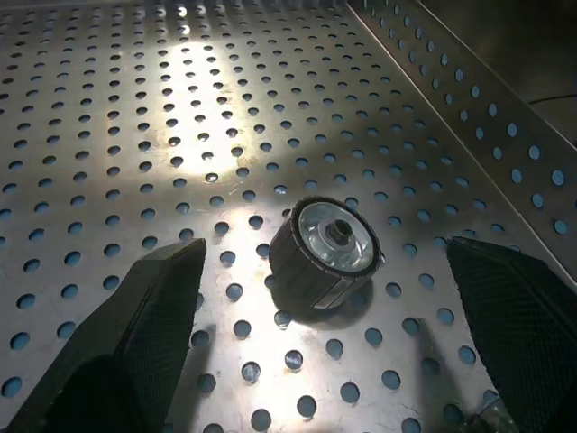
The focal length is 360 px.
> Would the round flanged metal roller go between two walls 0.6 inches apart? Write 1 for yes and 0 for no.
0
